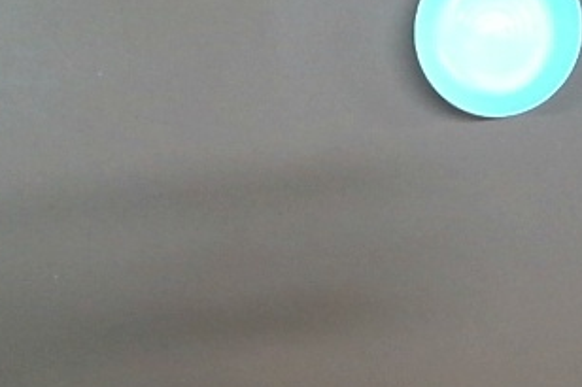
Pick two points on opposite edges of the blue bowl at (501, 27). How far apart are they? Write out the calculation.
Real span ≈ 12.2 cm
Edges: (414, 31), (581, 31)
Span in pixels = 581 - 414 = 167 px
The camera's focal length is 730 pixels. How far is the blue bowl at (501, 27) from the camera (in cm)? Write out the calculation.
Distance = focal length × real span / span in pixels = 730 × 12.2 / 167 = 53.3 cm
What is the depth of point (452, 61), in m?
0.56
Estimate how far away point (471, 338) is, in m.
0.62
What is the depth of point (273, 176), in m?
0.59
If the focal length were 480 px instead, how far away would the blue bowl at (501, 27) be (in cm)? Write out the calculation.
Distance = focal length × real span / span in pixels = 480 × 12.2 / 167 = 35.1 cm
